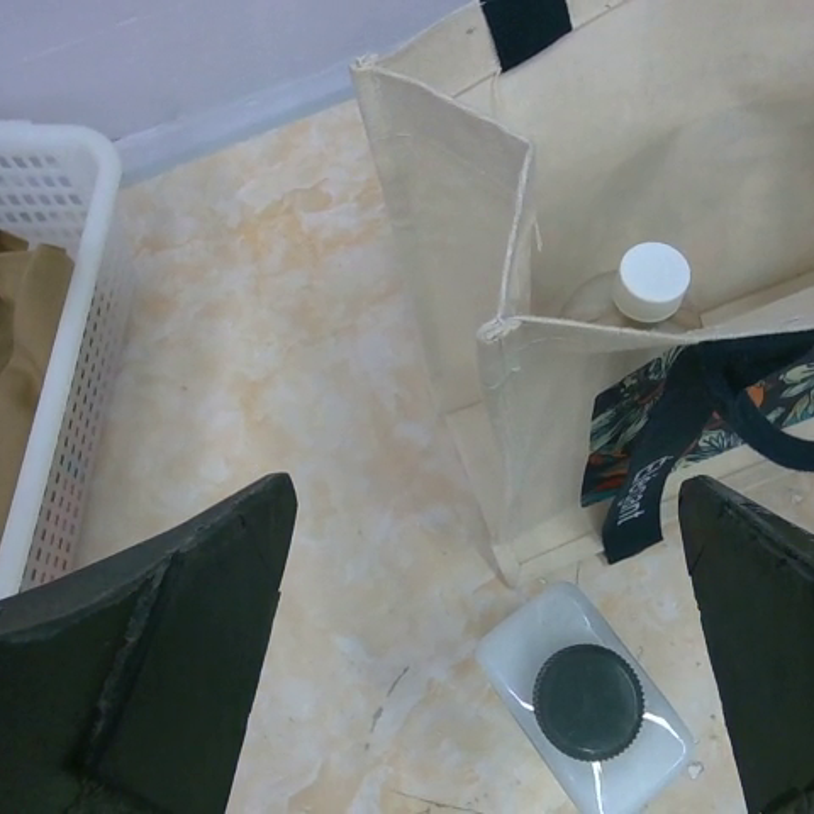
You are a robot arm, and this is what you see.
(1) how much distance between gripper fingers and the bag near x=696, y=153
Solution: 30.2 centimeters
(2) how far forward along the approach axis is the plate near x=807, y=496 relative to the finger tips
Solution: Not visible
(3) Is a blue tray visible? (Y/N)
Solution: N
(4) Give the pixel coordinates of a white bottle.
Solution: x=587, y=701
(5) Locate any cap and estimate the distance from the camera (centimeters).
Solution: x=653, y=277, 27.8 centimeters
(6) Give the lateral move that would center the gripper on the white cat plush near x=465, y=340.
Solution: Can't see any white cat plush
